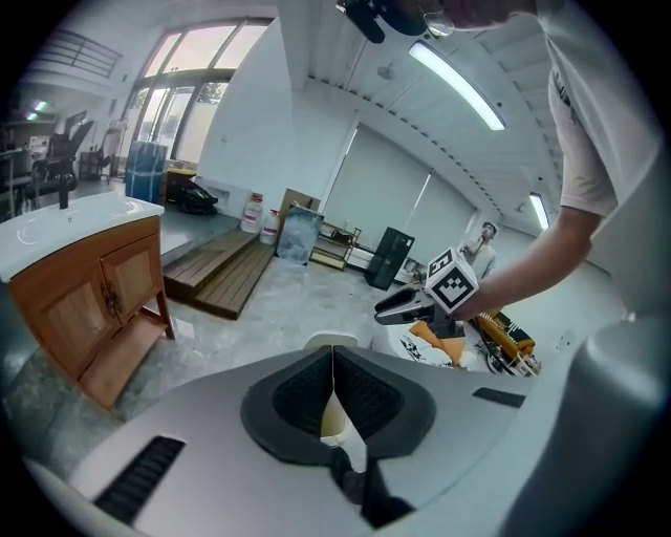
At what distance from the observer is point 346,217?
2.81 meters

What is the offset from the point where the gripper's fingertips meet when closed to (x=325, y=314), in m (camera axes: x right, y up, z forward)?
(-0.068, -0.388, 1.451)

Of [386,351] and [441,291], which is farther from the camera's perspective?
[386,351]

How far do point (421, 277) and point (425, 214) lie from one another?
3.51 m

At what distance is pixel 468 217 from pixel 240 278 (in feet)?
15.96

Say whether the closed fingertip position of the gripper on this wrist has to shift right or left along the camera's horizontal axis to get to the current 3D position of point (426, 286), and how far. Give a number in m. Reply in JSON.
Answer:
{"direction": "right", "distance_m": 0.145}

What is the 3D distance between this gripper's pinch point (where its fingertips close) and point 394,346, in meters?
1.20

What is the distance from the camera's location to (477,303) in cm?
23.0

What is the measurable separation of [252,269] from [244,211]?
1126 millimetres

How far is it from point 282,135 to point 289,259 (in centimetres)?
201.6

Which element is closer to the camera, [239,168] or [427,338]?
[427,338]

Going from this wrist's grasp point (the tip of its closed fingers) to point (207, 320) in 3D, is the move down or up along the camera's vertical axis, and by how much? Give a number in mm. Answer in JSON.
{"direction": "down", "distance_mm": 299}

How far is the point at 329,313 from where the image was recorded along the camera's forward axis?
1.60 meters

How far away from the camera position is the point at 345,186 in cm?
259.0

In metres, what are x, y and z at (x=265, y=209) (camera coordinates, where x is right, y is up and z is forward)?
(-1.098, 1.025, 2.452)

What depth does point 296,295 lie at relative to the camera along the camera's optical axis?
1.66m

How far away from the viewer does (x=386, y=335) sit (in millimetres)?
1202

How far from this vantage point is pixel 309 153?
87.34 inches

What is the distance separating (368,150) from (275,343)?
10.357 feet

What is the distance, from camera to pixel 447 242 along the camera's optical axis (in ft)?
10.99

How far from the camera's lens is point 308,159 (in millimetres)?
2260

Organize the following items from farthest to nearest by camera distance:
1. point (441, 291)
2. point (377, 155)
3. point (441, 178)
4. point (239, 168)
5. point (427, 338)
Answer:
point (441, 178)
point (377, 155)
point (239, 168)
point (427, 338)
point (441, 291)

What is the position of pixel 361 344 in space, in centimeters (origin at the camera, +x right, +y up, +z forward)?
(26.7, -66.9, 134.0)

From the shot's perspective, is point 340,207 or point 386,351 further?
point 340,207

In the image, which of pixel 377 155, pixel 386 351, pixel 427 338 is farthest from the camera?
pixel 377 155

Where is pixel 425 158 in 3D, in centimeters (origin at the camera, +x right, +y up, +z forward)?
(181.0, 215.9, 243.4)

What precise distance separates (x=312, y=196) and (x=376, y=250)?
58.96 inches
